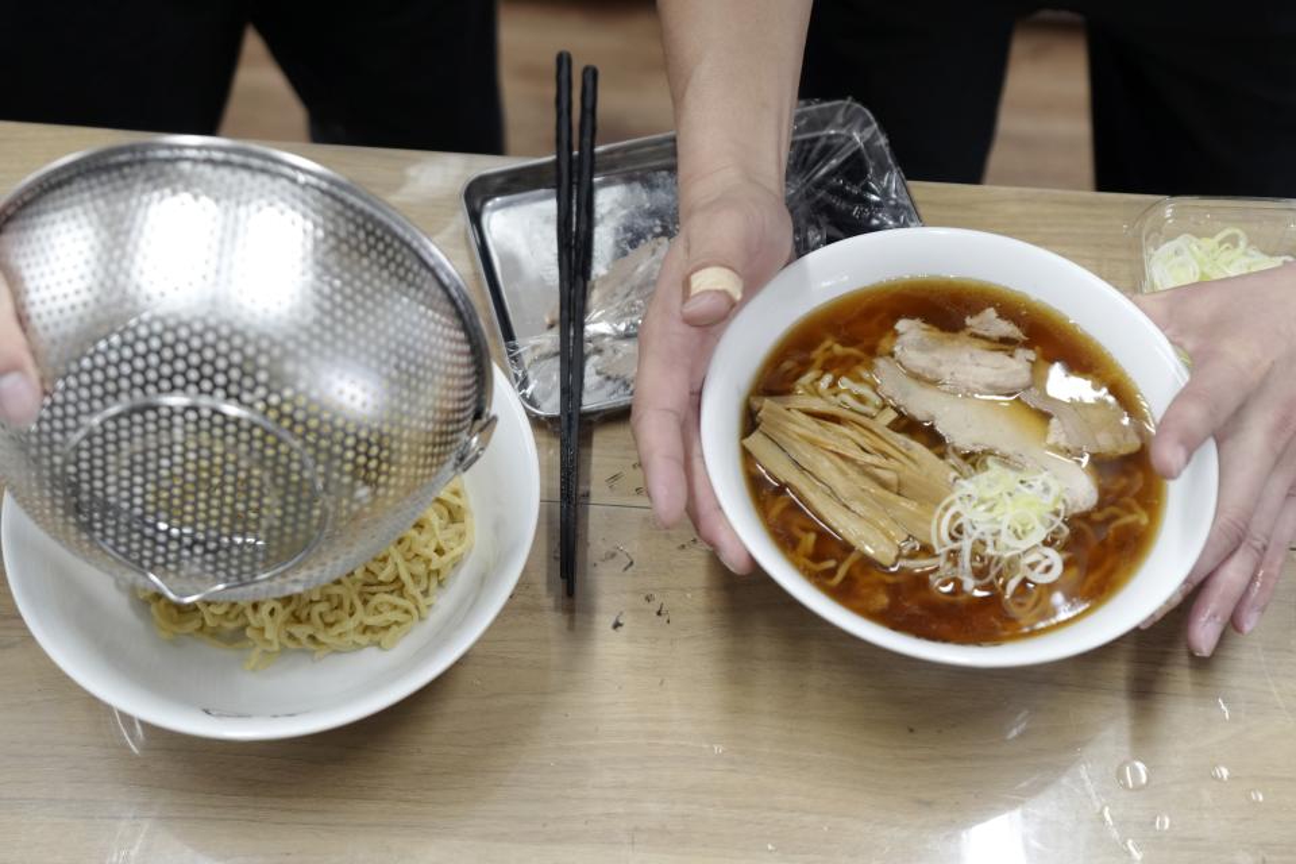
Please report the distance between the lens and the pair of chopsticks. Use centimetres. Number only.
67.8
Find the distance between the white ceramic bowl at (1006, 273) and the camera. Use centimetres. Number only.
65.7
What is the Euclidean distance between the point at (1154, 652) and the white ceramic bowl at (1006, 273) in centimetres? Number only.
16.4
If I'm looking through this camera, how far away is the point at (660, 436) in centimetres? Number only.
61.8
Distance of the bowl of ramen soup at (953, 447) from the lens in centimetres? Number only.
64.0
